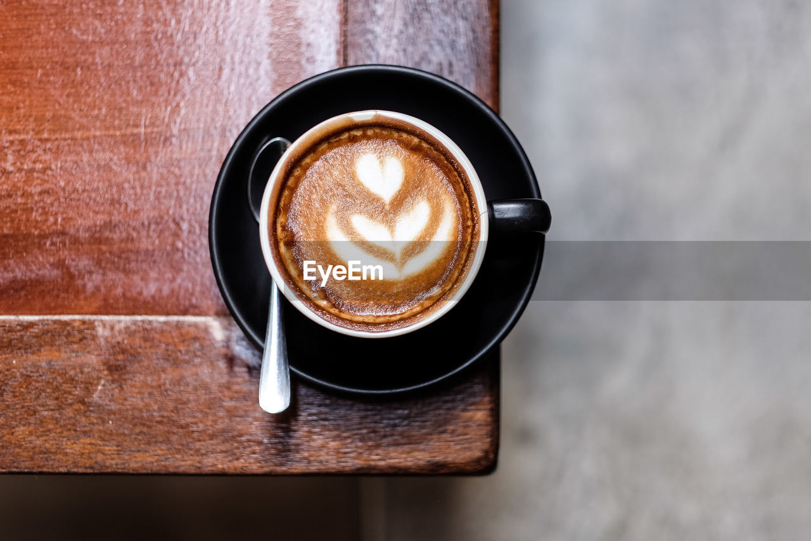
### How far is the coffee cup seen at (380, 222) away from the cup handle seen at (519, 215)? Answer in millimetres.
62 mm.

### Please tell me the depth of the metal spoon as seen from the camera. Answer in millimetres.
318 mm.

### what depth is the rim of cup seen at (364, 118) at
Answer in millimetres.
311 mm.

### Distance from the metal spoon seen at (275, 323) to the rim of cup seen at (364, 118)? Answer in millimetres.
97 mm.

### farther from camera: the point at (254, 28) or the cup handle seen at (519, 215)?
The point at (254, 28).

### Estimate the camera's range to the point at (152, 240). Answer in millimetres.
347 mm.

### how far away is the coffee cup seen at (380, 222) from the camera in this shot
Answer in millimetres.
320 mm.

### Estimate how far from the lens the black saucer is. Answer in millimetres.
334 mm.

